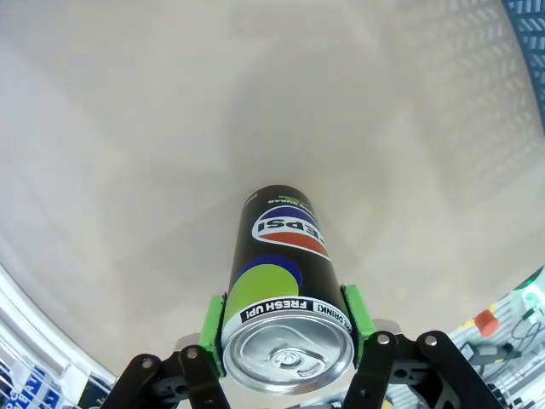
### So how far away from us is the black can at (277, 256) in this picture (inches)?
5.4 inches

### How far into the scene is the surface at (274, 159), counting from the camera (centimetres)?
23.2 centimetres

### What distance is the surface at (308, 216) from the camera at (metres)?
0.185 metres

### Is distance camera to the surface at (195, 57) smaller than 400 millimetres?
yes

